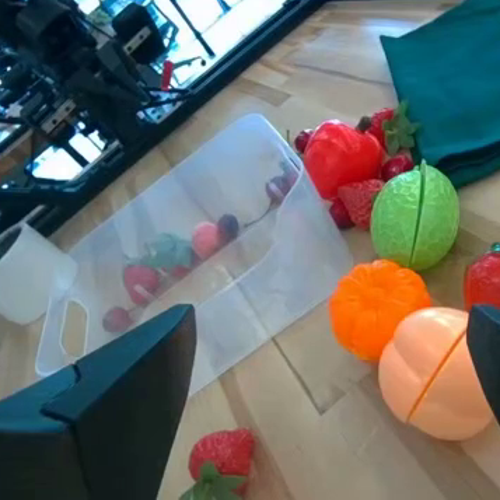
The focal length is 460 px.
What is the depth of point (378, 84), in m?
0.441
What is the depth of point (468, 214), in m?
0.274
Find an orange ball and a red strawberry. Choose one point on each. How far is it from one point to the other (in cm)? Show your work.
Orange ball: at (380, 294), depth ≈ 22.5 cm
Red strawberry: at (221, 455), depth ≈ 22.3 cm
Difference across the image ≈ 11.1 cm
Depth difference = 22.5 − 22.3 = 0.2 cm
Total distance = √(difference across the image² + depth difference²) = √(11.1² + 0.2²) = 11.1 cm
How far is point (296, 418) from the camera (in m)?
0.245
